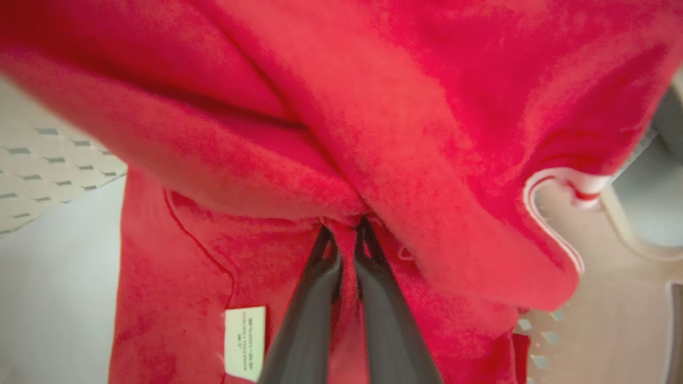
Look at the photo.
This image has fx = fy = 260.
[INFO] pixel (57, 190) camera range (centimeters): 13.3
